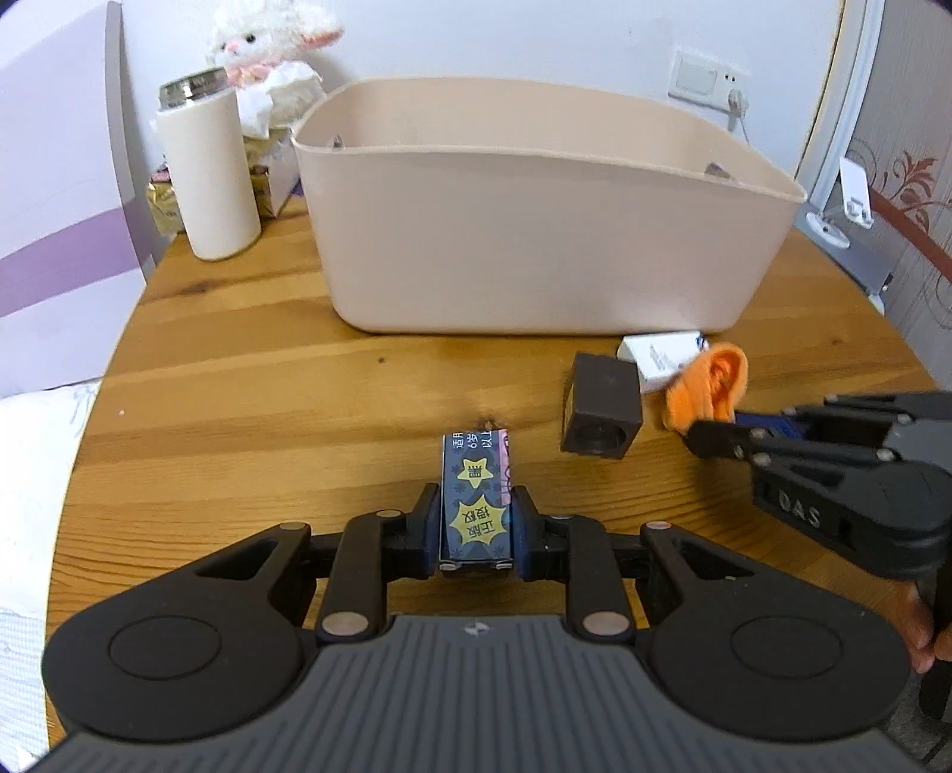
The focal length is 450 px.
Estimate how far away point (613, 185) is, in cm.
17.5
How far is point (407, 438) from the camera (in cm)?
21.2
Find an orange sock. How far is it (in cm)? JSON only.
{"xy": [708, 387], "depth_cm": 19.1}
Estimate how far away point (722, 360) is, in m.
0.20
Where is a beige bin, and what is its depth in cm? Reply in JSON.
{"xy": [467, 205], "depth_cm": 18.3}
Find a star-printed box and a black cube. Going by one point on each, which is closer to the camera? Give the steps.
Star-printed box: pixel (474, 540), depth ~ 12.9 cm
Black cube: pixel (603, 390), depth ~ 19.8 cm
Comparison: 12.9 < 19.8
Closer to the camera: star-printed box
